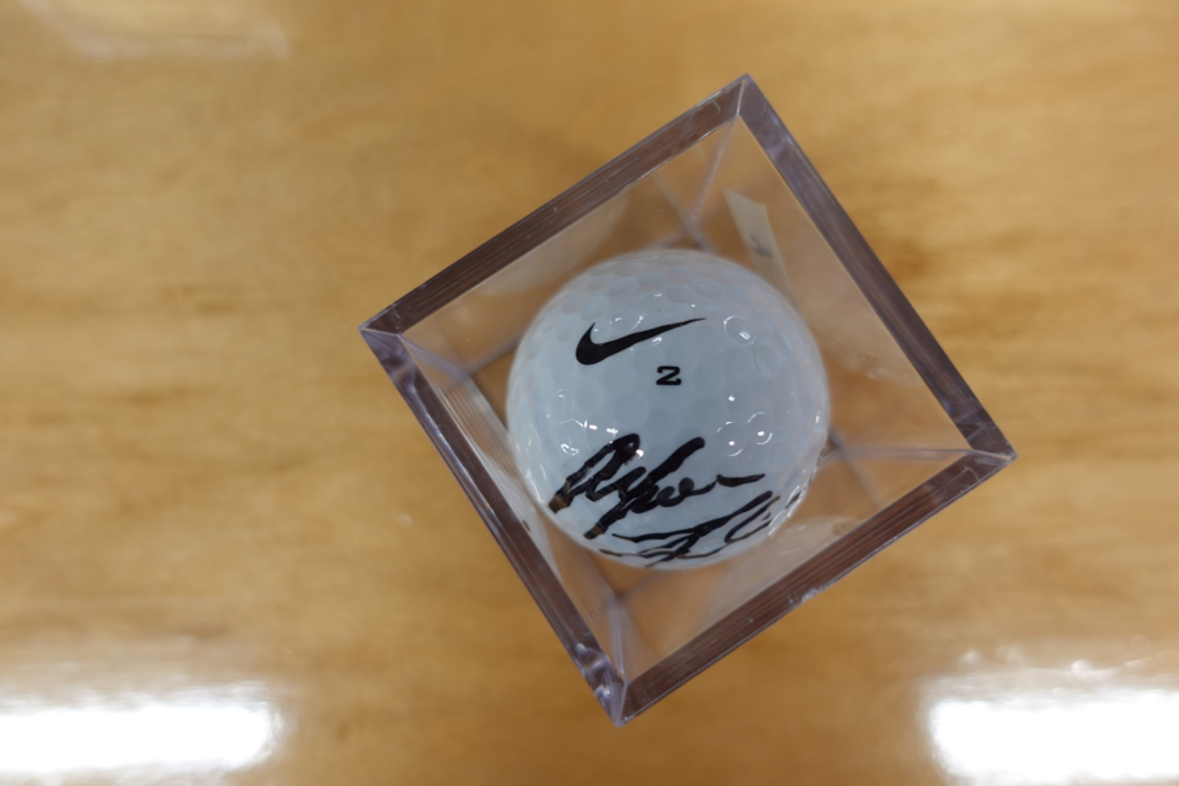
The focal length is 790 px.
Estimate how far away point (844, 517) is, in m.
0.083
